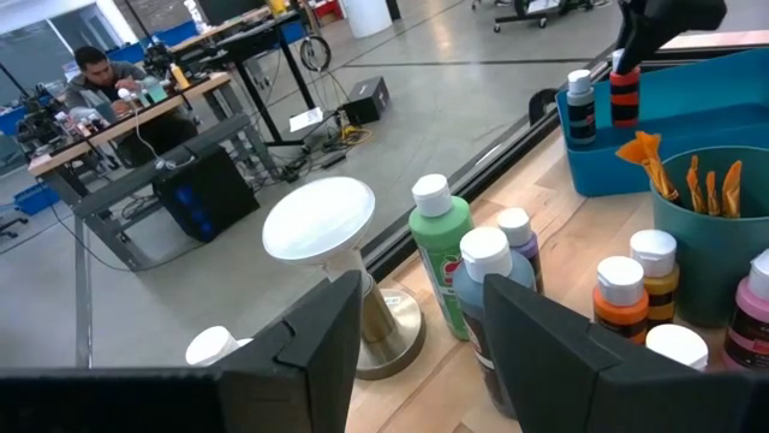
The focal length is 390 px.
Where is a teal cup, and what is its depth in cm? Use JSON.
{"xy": [722, 242], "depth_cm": 24.4}
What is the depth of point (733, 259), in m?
0.247
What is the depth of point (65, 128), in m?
2.306
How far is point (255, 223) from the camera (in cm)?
255.4
